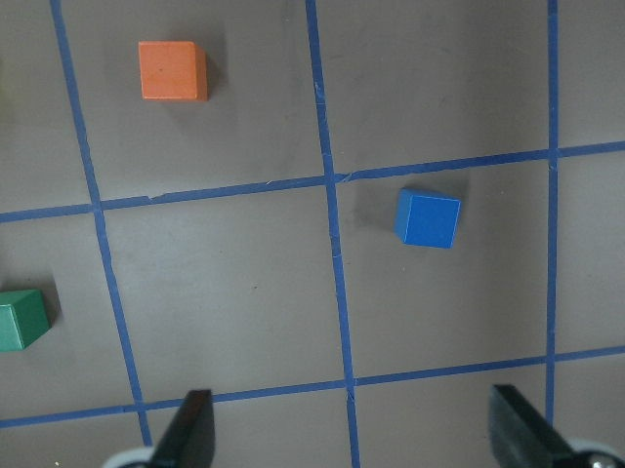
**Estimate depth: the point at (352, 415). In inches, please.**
The point at (352, 415) sits about 21.5 in away.

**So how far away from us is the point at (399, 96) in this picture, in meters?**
The camera is 0.465 m from the point at (399, 96).

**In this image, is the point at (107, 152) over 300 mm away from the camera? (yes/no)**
yes

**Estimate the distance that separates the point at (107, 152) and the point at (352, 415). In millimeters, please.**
Estimated: 406 mm.

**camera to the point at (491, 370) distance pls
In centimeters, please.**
I'd say 53.8 cm.

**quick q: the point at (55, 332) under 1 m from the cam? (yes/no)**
yes

